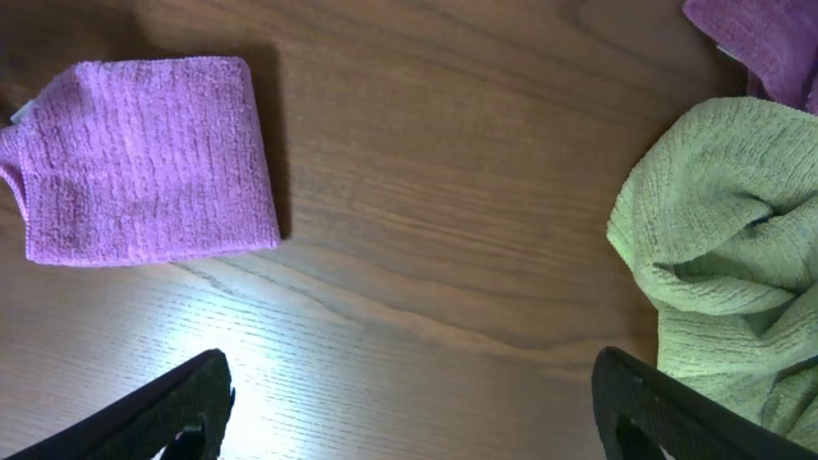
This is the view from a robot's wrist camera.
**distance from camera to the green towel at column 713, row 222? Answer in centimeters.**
26.9 cm.

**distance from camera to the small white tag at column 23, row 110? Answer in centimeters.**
25.4 cm.

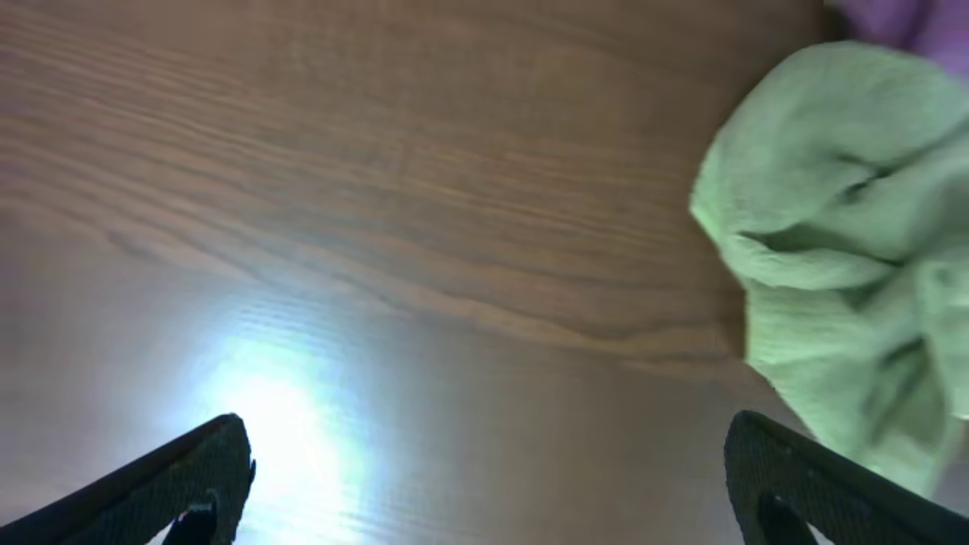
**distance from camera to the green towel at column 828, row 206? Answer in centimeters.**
28.7 cm.

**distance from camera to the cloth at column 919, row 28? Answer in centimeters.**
27.8 cm.

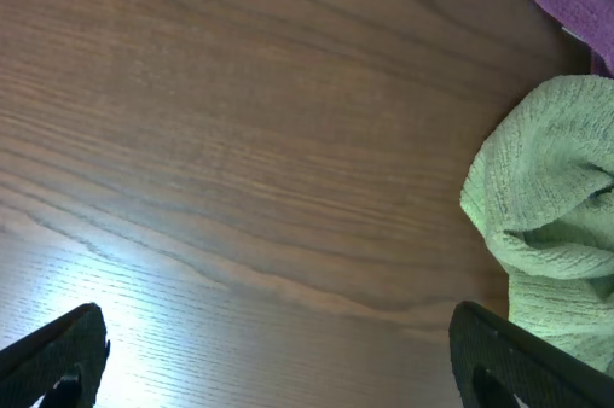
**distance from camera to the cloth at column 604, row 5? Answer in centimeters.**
27.6 cm.

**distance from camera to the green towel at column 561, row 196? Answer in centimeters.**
26.9 cm.

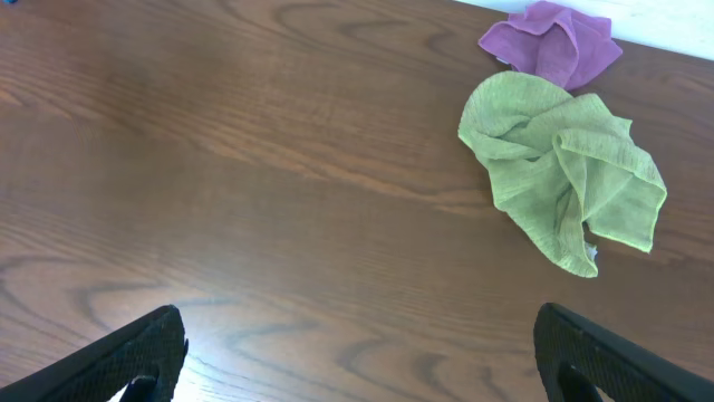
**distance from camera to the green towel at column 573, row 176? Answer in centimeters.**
43.2 cm.

